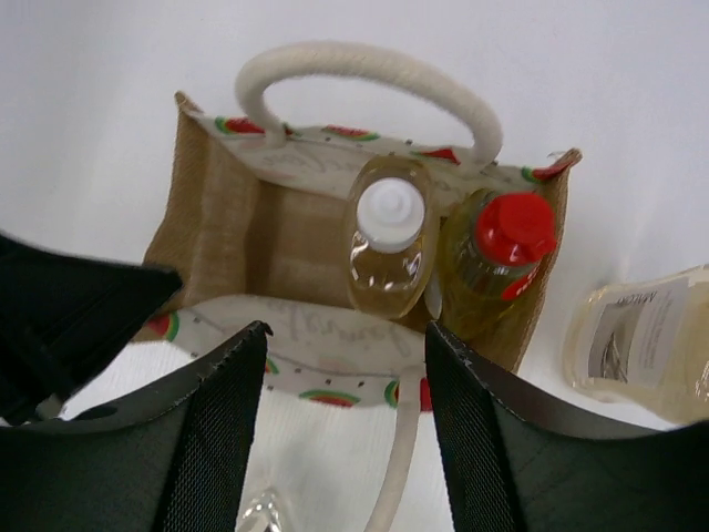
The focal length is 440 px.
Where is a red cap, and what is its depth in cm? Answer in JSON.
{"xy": [515, 224], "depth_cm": 17.0}
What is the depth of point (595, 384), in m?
0.301
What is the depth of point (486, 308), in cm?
22.5
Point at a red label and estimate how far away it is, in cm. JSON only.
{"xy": [521, 285], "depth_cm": 20.6}
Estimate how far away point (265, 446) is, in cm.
36.0
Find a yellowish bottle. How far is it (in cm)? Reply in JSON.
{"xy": [392, 222], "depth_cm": 19.2}
